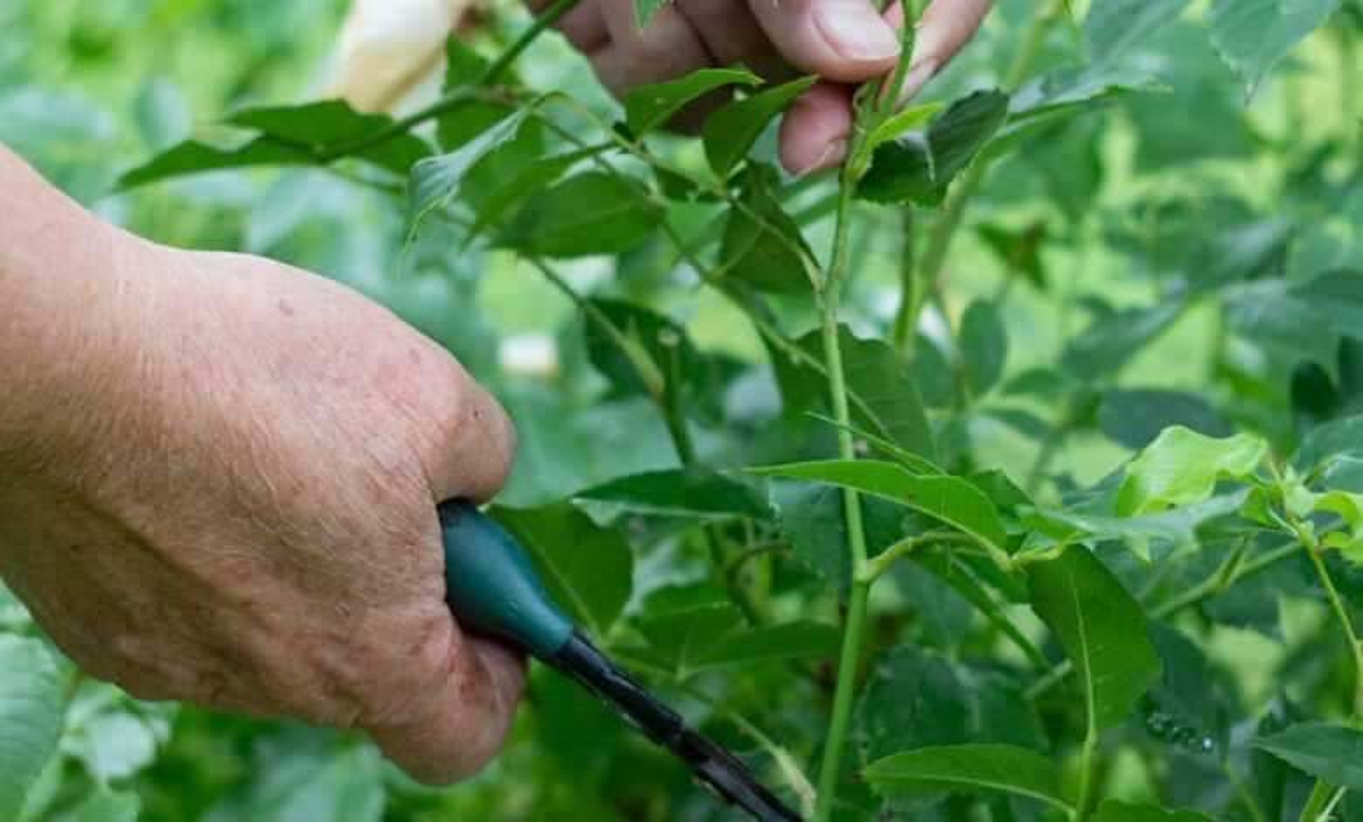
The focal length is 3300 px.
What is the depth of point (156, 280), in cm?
65.3
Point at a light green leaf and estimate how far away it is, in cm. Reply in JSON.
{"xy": [909, 494], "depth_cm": 59.7}
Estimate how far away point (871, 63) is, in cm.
67.8
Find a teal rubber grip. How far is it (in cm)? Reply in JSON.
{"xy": [497, 583], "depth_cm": 70.0}
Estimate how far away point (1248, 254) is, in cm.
89.1
